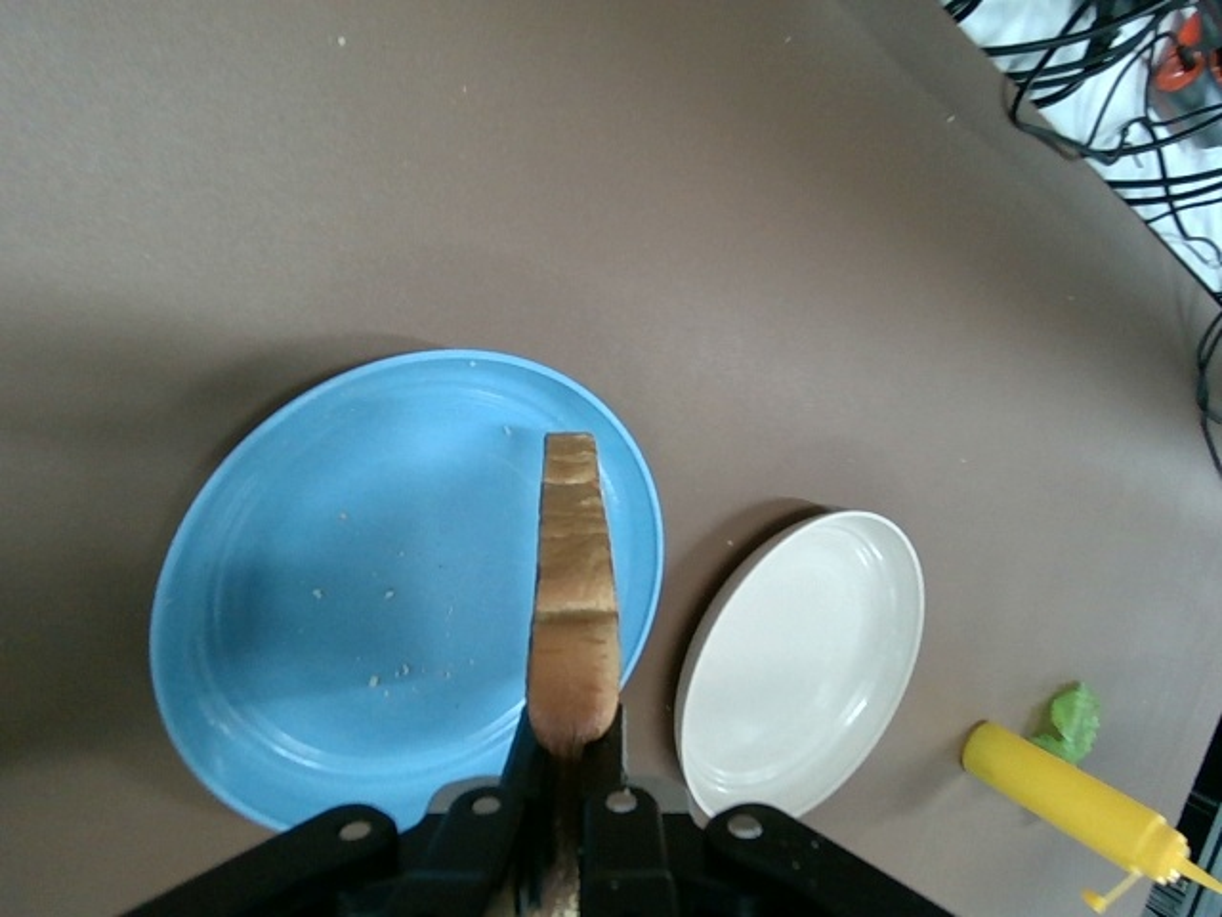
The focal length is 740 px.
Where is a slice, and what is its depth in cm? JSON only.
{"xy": [575, 593], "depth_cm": 14.1}
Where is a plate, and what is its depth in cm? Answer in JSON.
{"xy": [344, 614], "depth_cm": 27.4}
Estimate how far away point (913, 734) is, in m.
0.57
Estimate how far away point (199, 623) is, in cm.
24.1
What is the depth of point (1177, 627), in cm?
87.0
